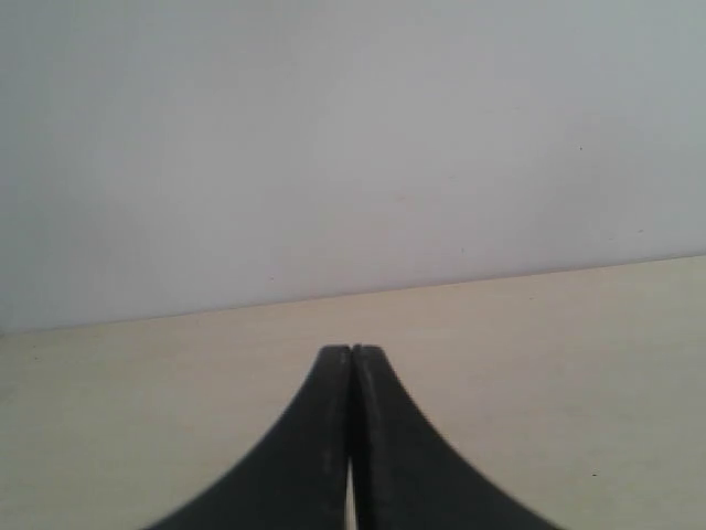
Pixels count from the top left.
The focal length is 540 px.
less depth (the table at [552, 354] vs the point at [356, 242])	table at [552, 354]
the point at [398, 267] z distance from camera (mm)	717
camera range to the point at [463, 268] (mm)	730
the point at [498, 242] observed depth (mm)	721
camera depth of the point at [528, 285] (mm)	703
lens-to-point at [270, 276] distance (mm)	700
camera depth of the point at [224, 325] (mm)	665
